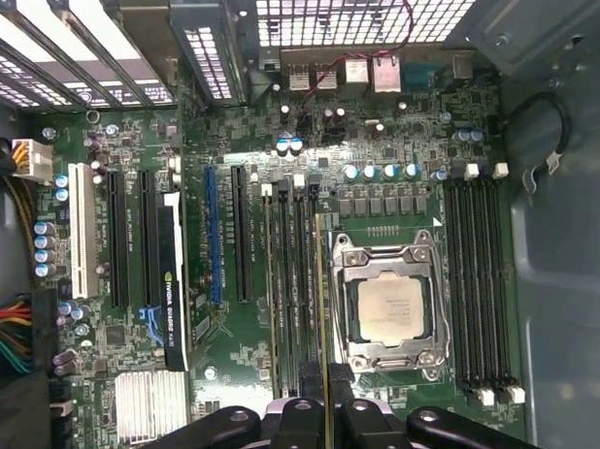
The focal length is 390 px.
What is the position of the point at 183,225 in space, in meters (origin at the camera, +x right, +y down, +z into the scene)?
(-0.058, 0.001, 0.189)

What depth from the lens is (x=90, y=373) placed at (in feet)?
0.818

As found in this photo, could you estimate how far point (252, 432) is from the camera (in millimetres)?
99

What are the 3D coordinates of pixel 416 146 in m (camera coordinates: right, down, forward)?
(0.081, -0.054, 0.269)

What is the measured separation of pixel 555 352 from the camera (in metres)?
0.231

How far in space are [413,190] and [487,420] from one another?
0.166m

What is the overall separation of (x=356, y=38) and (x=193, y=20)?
10.2 centimetres

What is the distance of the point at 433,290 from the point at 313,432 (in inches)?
7.35

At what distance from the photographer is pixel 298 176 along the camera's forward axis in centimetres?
24.5

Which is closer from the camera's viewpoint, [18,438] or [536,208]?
[18,438]

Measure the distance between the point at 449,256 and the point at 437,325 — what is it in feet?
0.156

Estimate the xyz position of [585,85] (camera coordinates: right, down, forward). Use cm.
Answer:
(15.0, -7.3, 20.2)

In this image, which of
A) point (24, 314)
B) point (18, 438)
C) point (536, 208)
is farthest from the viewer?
point (536, 208)

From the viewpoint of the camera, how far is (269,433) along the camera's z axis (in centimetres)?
10.2

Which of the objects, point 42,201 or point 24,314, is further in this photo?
point 42,201

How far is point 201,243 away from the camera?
21.8 cm

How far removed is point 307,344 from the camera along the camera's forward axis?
0.255 metres

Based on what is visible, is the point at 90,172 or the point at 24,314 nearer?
the point at 24,314

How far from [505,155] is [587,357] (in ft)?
0.452

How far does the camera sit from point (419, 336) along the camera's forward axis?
25.5cm

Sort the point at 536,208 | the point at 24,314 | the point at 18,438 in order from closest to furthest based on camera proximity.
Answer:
1. the point at 18,438
2. the point at 24,314
3. the point at 536,208

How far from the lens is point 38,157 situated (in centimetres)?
23.7

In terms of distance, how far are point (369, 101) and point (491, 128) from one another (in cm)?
9.1
